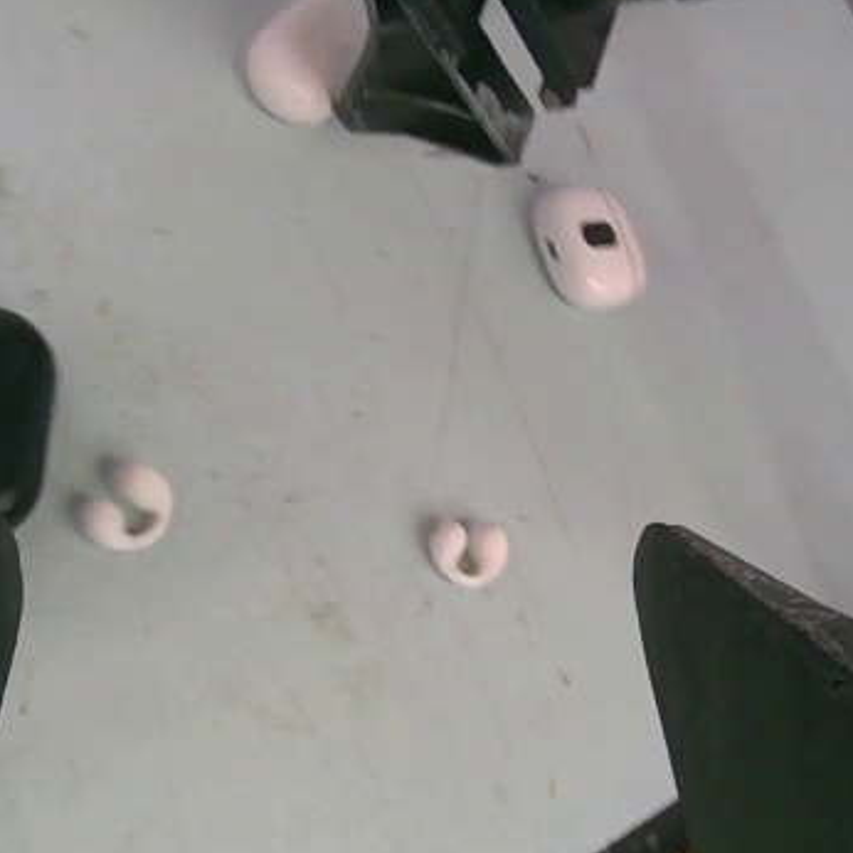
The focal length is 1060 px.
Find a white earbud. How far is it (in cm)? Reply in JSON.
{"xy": [124, 521], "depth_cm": 30.6}
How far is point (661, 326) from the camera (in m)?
0.473
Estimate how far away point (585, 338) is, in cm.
44.4
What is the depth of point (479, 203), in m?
0.439
